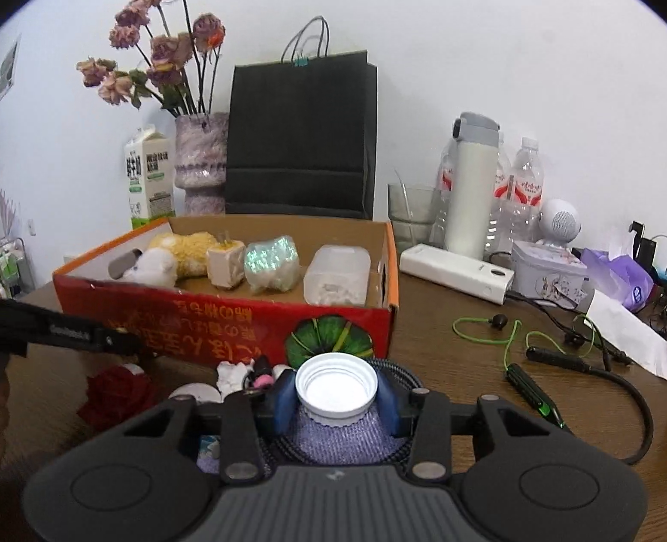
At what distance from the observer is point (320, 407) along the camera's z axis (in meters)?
0.122

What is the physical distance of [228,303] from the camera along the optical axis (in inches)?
7.92

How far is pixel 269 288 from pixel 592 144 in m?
0.632

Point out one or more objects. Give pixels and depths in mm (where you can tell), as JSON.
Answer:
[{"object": "coiled cable", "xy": [405, 378]}, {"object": "white power bank", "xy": [456, 271], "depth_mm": 386}, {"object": "black paper bag", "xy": [302, 134], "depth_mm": 492}, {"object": "white thermos", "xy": [471, 185], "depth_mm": 412}, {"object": "white bottle cap", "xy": [336, 387], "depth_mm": 130}, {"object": "purple pouch", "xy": [341, 434], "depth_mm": 123}]

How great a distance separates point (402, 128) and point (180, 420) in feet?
1.930

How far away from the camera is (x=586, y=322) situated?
0.882ft

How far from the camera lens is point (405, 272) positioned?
432 mm

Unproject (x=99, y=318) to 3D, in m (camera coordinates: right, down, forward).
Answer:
(-0.216, 0.038, 0.235)

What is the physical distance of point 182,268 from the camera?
0.372 m

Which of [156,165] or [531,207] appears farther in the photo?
[156,165]

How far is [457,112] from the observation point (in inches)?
19.75

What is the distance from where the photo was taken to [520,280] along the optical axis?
0.370 meters

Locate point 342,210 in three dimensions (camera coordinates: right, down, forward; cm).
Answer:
(1.5, -9.9, 51.5)

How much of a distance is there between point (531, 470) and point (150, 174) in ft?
2.179

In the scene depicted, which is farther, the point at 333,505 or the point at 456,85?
the point at 456,85

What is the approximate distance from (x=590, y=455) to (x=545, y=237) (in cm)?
56.4

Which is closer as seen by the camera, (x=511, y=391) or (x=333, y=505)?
(x=333, y=505)

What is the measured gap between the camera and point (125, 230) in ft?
2.747
